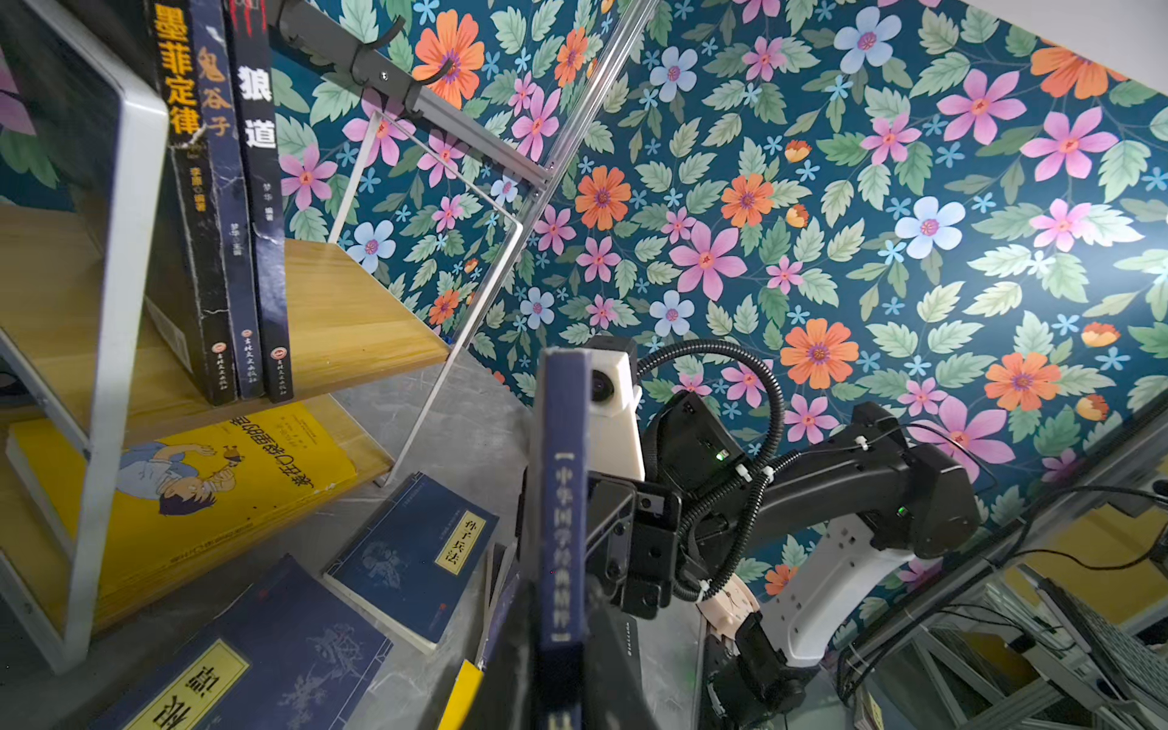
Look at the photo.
Is the horizontal gap from the navy book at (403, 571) to the left edge bigger than half the image width? no
Which side edge, right or left, could the navy book reach with the shorter sideways trip? left
